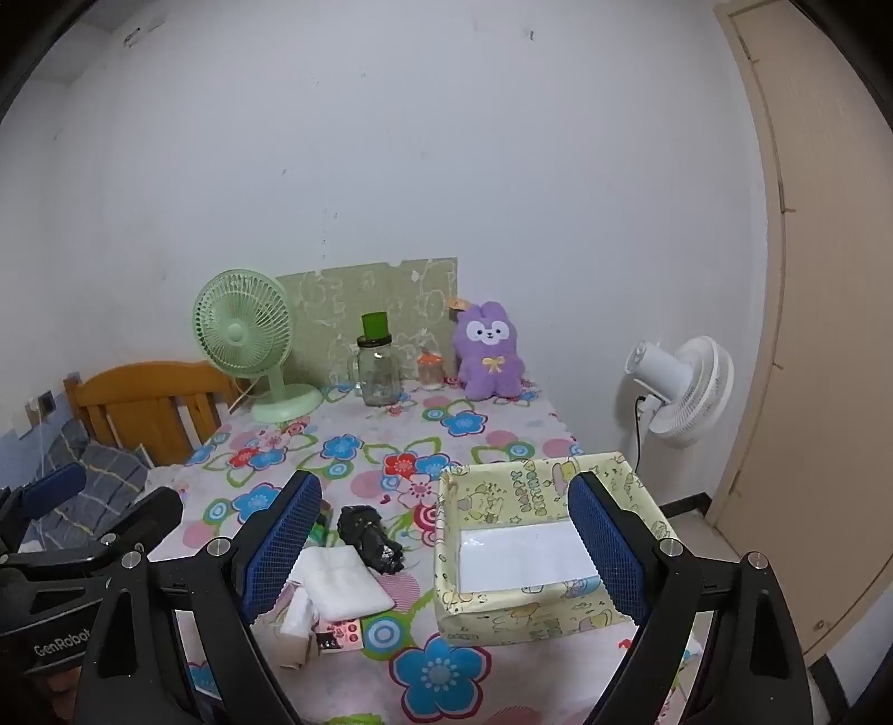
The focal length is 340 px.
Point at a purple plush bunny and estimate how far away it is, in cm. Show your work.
Position in the image: (485, 338)
Edges: (459, 355), (516, 347)
Size in the image = √((516 − 459)² + (355 − 347)²) = 58 px
True size ≈ 12.1 cm
Depth = focal length × true size / size in the image = 340 × 12.1 / 58 = 70.9 cm
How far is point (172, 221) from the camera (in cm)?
63.0
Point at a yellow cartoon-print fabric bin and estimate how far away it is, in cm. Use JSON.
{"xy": [519, 492], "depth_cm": 34.0}
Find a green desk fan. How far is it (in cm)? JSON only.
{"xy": [243, 310], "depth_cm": 52.9}
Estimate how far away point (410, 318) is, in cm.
78.7
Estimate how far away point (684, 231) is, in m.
0.712
